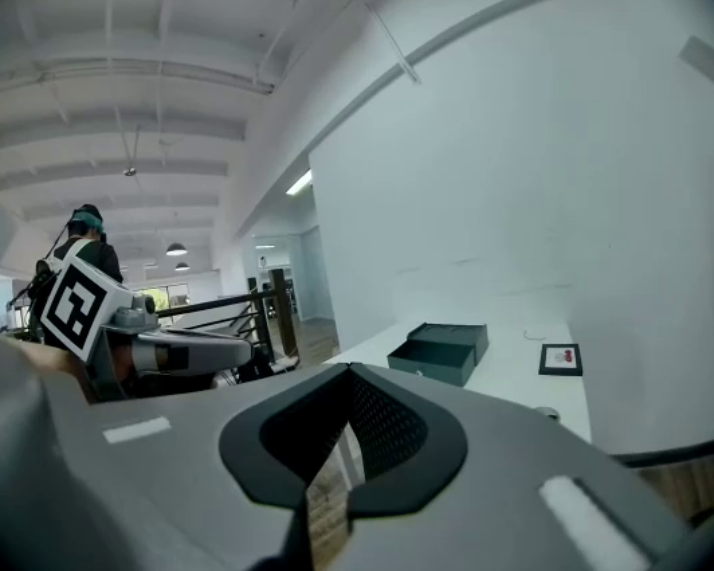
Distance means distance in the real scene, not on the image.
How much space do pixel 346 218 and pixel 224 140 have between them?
305.7 centimetres

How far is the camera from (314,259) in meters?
4.394

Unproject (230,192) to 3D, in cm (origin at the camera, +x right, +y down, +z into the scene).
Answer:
(-239.7, -171.3, 320.3)

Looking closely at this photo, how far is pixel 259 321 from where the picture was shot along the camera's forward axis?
244.9 cm

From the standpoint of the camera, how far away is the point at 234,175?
2889 millimetres

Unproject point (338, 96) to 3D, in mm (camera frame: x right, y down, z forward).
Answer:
(-114, -1230, 1002)

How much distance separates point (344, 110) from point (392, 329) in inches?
52.91

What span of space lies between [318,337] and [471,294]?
2.894 meters

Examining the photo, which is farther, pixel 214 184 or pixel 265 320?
pixel 214 184

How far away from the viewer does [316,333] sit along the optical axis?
11.683ft

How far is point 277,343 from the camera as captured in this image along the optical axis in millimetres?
3050

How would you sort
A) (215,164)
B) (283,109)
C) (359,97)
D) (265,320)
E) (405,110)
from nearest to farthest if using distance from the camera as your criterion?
(405,110) < (359,97) < (283,109) < (265,320) < (215,164)

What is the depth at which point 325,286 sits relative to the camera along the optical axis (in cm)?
427.4

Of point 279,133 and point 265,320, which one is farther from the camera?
point 265,320

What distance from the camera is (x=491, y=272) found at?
72.7cm

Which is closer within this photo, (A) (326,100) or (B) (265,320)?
(A) (326,100)

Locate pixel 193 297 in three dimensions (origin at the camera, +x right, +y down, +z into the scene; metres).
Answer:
(-4.249, 0.389, 4.458)

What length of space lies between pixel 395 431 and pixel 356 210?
1213mm

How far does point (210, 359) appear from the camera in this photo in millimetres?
142

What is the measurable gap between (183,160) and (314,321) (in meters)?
4.135

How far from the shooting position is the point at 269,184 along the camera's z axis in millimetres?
1869

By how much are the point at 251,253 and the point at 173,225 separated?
2.567 metres

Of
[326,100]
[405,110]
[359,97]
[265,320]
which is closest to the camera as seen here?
[405,110]
